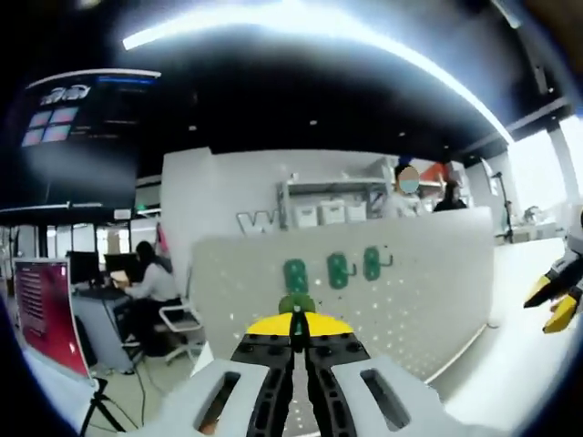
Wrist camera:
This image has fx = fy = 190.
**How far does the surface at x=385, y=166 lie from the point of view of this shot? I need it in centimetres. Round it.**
Its depth is about 262 cm.

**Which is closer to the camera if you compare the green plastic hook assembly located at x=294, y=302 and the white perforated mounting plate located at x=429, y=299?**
Should be the green plastic hook assembly.

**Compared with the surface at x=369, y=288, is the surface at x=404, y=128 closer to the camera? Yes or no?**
no

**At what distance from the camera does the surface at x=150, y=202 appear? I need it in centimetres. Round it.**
The camera is 275 cm from the surface at x=150, y=202.

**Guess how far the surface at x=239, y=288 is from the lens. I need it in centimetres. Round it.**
Estimated at 20 cm.

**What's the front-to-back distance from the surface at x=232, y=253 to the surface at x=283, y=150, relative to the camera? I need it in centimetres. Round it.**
by 268 cm

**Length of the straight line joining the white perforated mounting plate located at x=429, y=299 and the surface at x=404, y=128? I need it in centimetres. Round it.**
Just about 320 cm.

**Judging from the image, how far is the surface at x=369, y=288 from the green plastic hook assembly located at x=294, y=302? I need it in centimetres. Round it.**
Roughly 15 cm.

